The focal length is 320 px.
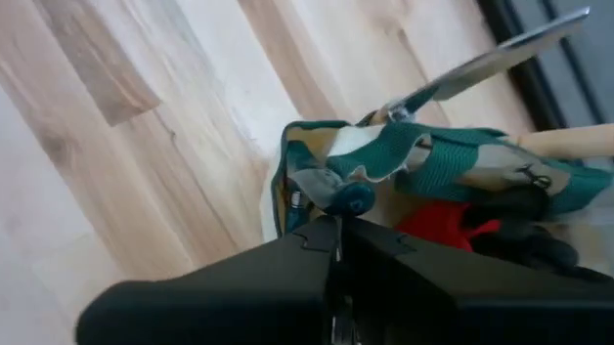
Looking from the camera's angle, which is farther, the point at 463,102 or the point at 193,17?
the point at 463,102

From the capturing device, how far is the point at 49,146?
0.218 m

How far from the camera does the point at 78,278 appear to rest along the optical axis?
8.61 inches

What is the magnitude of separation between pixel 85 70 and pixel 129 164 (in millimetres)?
73

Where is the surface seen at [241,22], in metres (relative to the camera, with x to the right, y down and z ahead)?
(-0.054, -0.121, 0.258)

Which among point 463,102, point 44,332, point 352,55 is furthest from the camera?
point 463,102

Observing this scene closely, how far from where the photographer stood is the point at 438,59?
1.012ft

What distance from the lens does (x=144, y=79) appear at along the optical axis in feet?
0.774

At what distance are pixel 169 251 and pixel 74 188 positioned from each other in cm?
7.8

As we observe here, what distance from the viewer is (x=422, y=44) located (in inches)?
11.97

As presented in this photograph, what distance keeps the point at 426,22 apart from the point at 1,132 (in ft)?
1.161

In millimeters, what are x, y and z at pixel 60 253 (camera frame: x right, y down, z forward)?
(-170, 56, 216)

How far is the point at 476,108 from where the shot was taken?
0.318 m

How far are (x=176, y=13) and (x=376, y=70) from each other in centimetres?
17.3

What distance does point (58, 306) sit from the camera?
21.5cm

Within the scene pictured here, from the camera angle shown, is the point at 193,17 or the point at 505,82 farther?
the point at 505,82

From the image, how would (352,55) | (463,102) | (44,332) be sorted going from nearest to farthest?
(44,332)
(352,55)
(463,102)

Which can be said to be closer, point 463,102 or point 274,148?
point 274,148

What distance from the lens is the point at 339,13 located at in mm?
282

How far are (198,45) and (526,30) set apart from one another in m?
0.324

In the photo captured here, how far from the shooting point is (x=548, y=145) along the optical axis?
170 mm

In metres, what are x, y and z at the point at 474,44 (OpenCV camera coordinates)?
(0.171, -0.131, 0.321)

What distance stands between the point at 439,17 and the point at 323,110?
0.521 feet
